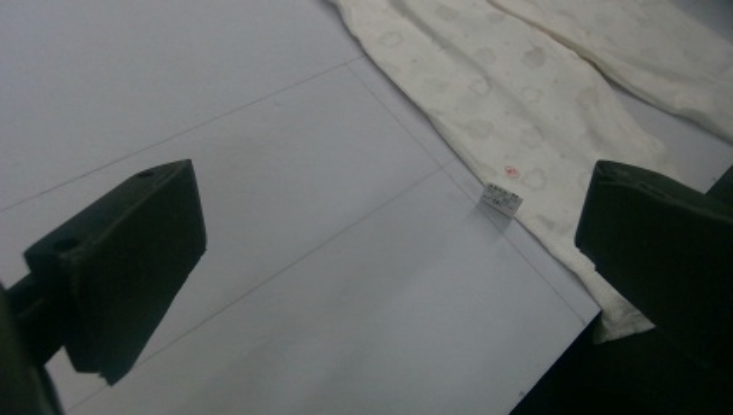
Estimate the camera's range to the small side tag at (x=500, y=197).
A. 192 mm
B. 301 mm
A
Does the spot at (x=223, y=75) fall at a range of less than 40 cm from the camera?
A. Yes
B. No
A
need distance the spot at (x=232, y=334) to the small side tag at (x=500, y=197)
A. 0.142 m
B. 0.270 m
A
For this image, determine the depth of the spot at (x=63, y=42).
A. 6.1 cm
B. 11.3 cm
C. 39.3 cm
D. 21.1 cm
D
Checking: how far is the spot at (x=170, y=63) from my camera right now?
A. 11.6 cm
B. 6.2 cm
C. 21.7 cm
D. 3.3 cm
C
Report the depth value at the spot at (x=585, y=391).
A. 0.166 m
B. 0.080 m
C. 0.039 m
A
